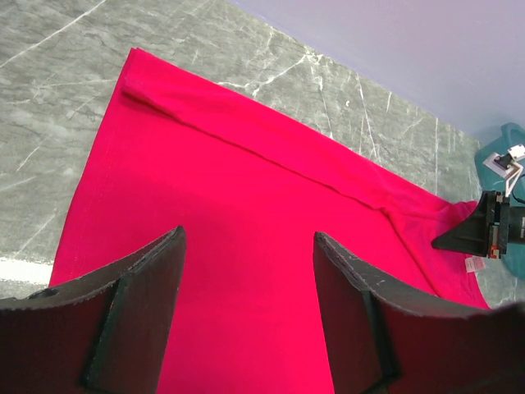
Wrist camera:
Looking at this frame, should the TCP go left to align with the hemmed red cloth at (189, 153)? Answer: yes
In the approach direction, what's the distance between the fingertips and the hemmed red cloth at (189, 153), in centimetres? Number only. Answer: 19.6
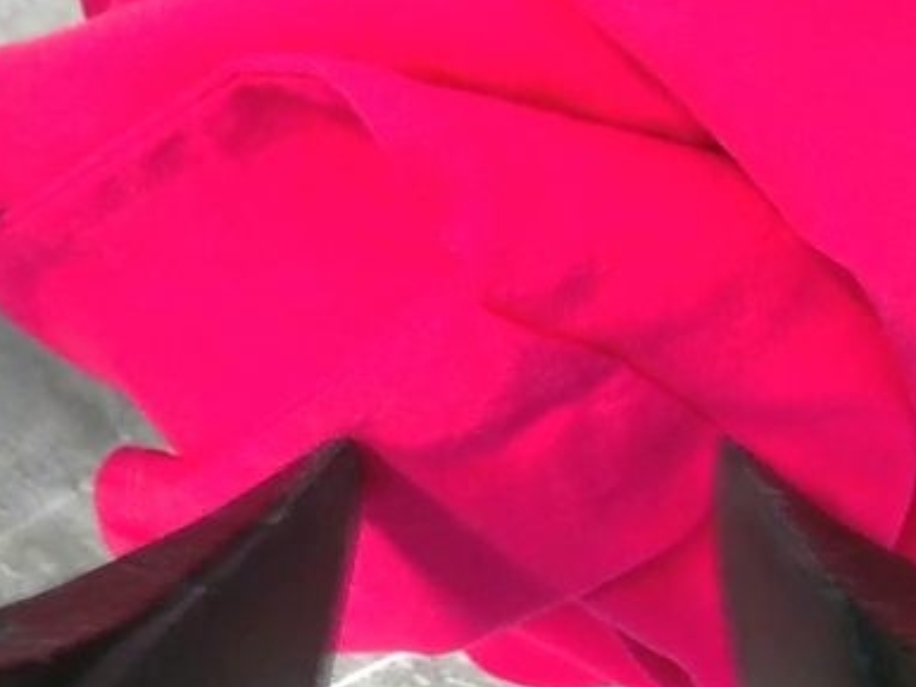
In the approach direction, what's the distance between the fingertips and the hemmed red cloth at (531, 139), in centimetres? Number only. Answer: 2.0
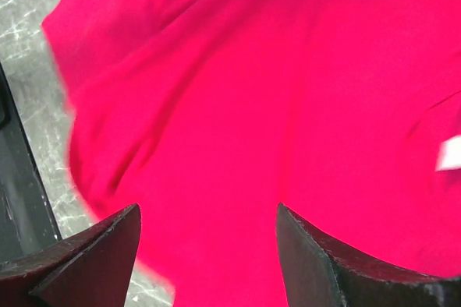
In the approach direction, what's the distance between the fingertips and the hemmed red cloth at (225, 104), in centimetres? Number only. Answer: 20.2
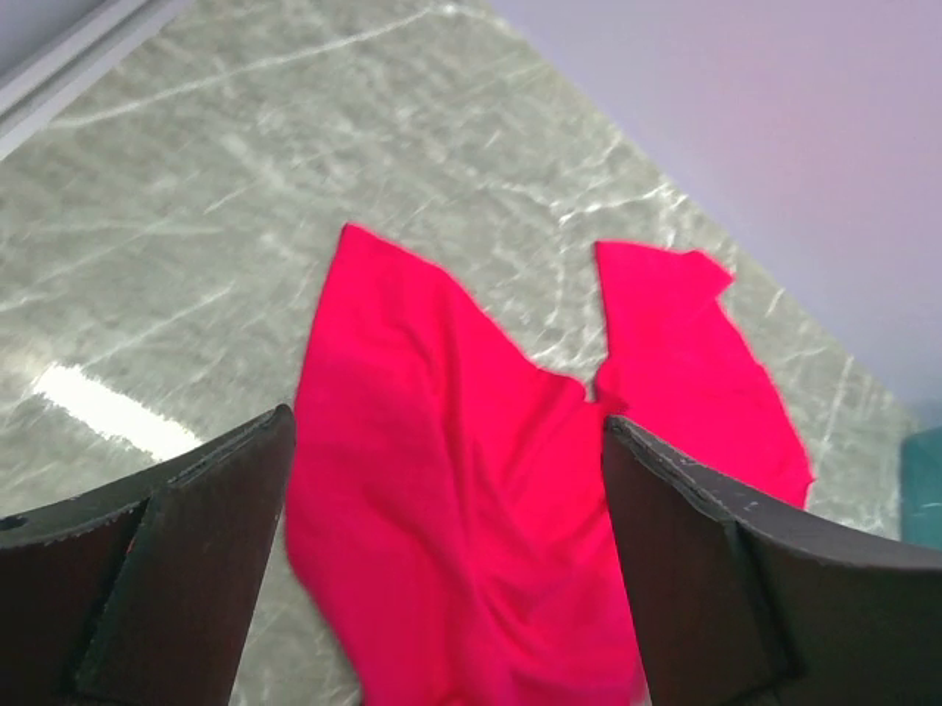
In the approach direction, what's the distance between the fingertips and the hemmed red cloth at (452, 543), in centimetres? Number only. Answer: 6.6
